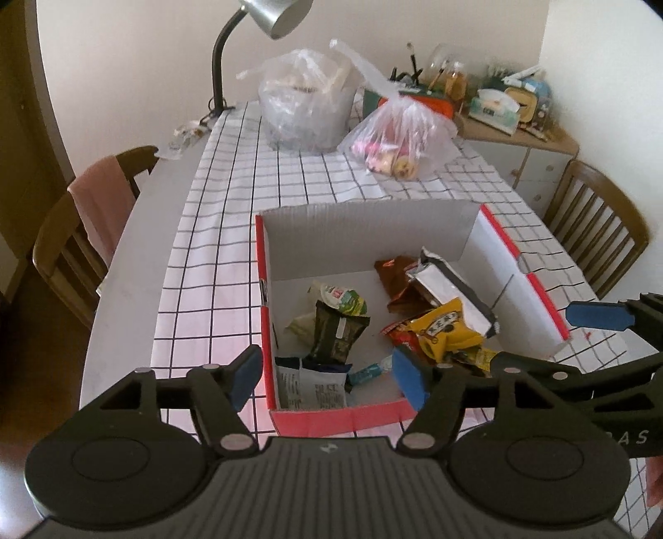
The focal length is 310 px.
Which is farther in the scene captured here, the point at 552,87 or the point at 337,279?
the point at 552,87

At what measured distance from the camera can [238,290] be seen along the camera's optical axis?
38.0 centimetres

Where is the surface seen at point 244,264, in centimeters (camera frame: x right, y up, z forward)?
(-11.3, 1.7, 41.1)

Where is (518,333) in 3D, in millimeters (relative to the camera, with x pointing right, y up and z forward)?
(219, -65, 305)

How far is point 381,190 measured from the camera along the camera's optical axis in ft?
1.707

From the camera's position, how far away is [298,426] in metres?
0.210

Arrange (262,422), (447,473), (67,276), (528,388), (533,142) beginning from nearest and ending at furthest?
(447,473) → (528,388) → (262,422) → (67,276) → (533,142)

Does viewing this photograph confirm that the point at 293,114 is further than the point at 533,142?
No

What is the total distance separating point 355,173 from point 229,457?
0.575m

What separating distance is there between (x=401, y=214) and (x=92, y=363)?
425mm

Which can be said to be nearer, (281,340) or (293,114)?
(281,340)

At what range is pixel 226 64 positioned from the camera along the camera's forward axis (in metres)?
0.733

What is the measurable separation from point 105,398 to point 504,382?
11.7 centimetres

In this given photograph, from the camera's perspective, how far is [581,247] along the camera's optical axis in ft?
2.868

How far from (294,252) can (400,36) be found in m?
0.884

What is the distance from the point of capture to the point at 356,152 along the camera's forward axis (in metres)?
0.591

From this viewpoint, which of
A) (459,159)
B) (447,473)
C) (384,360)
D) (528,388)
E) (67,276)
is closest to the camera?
(447,473)

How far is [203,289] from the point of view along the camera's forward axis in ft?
1.241

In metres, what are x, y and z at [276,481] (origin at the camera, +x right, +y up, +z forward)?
(-0.010, -0.038, 0.048)

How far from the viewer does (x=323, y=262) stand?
38.3 cm

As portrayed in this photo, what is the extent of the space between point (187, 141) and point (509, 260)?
2.437ft

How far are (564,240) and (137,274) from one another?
1341mm

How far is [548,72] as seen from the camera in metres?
0.823
